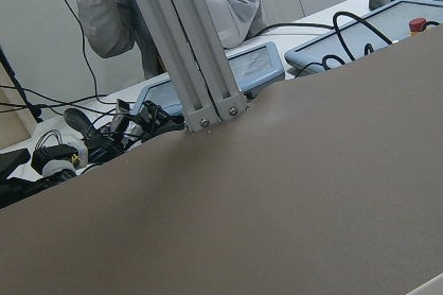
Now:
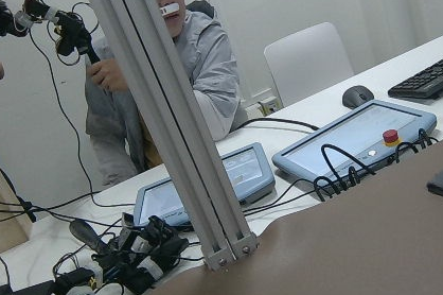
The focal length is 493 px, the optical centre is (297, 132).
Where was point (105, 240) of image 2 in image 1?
[97, 126]
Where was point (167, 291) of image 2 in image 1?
[140, 153]
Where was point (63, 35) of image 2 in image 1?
out of view
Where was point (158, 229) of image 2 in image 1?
[152, 114]
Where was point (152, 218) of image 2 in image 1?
[146, 102]
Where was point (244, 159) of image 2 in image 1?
[255, 57]
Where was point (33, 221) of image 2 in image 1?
[38, 121]
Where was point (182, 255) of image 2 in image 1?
hidden
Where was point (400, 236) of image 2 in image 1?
[415, 92]
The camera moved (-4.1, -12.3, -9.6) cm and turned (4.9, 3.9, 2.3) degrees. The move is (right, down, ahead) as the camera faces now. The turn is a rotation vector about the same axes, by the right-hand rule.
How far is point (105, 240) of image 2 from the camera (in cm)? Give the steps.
In image 1: (97, 126)
Lens distortion: small
Corrected for the turn = (97, 126) rotated by (-4.9, -3.9, -2.3) degrees = (57, 178)
Parallax in y = 178 − 240 = -62 px
Pixels from centre = 178 − 132 = 46 px
Depth = (focal length × move down − pixels from centre × move ahead) / parallax = (493 × (-12.3) − 46 × (-9.6)) / (-62) = (-6063.9 − (-441.6)) / (-62) = -5622.3 / (-62) = 90.7 cm
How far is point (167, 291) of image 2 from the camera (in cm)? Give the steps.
In image 1: (140, 153)
Lens distortion: small
Corrected for the turn = (140, 153) rotated by (-4.9, -3.9, -2.3) degrees = (103, 204)
Parallax in y = 204 − 291 = -87 px
Pixels from centre = 204 − 132 = 72 px
Depth = (focal length × move down − pixels from centre × move ahead) / parallax = (493 × (-12.3) − 72 × (-9.6)) / (-87) = (-6063.9 − (-691.2)) / (-87) = -5372.7 / (-87) = 61.8 cm
